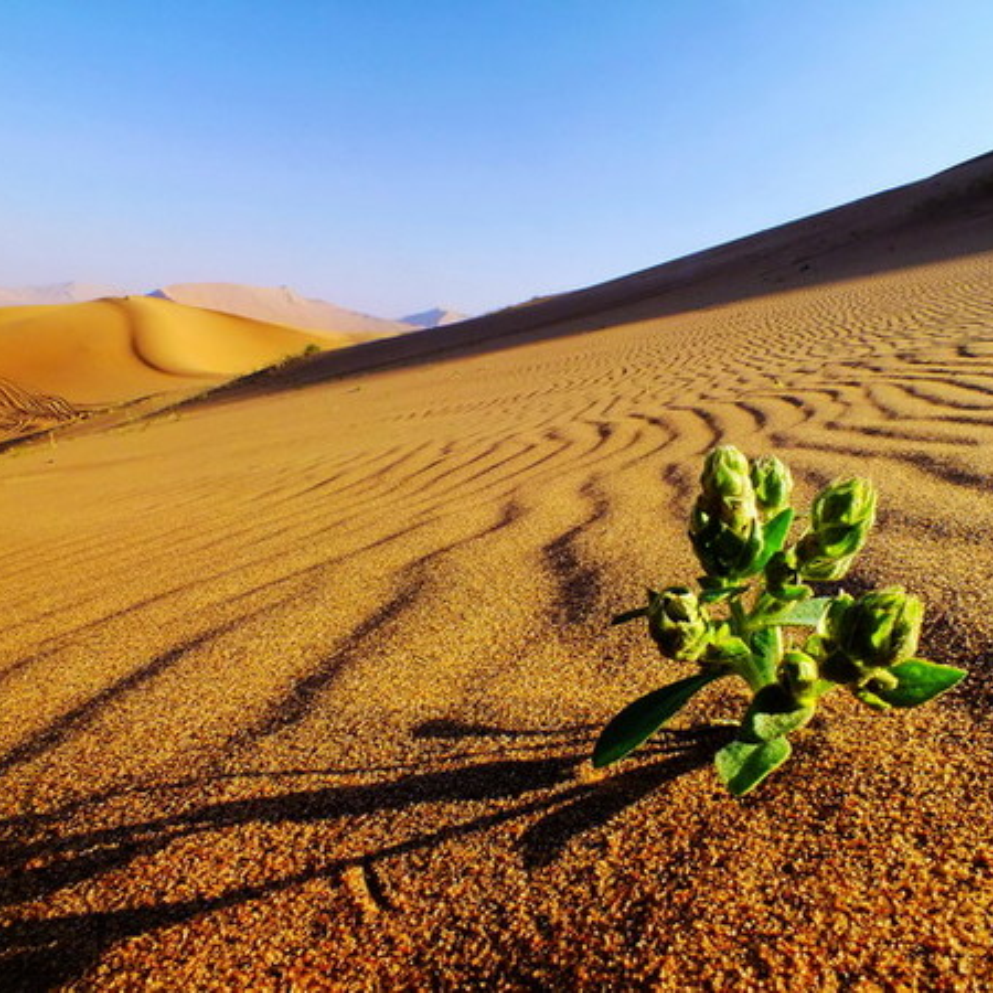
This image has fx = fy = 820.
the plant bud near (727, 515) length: 1.5 inches
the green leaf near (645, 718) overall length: 1.8 inches
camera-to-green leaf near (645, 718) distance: 9.3 inches
